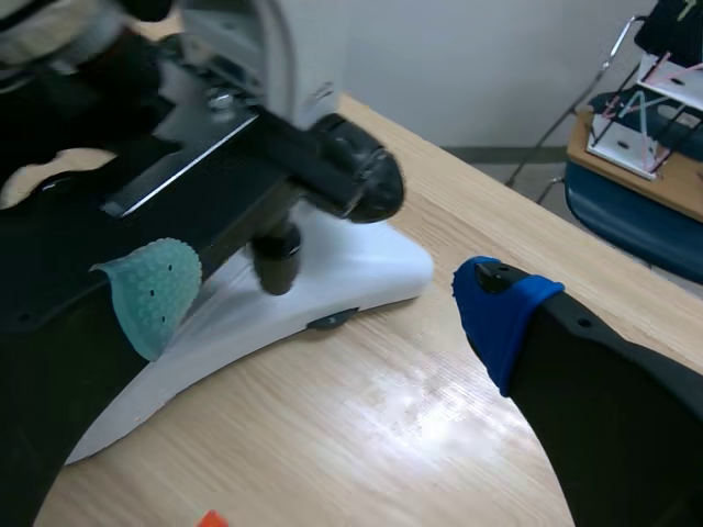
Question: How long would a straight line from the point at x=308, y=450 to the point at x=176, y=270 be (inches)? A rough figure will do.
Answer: 9

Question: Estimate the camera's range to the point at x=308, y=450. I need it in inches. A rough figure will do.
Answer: 12

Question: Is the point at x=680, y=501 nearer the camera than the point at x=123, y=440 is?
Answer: yes

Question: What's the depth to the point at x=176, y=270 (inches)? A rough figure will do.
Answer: 4

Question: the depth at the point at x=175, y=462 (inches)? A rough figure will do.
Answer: 11

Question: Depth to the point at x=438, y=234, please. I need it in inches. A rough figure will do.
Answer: 16

